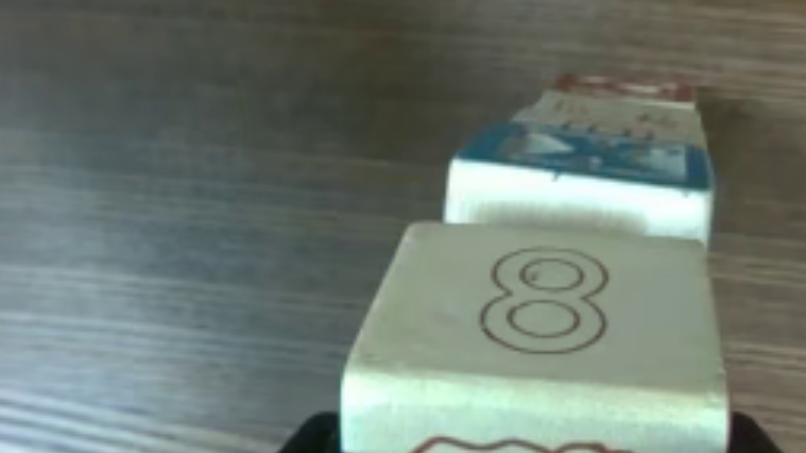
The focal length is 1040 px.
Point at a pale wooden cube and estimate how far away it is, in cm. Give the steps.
Location: (536, 371)
Edges: (342, 441), (724, 441)
Span in the image = 724 - 342 = 382 px
True span ≈ 3.1 cm
Distance from the camera = focal length * true span / span in the image = 1040 * 3.1 / 382 = 8.4 cm
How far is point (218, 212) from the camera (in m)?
0.253
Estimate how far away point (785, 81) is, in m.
0.228
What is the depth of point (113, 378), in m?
0.263
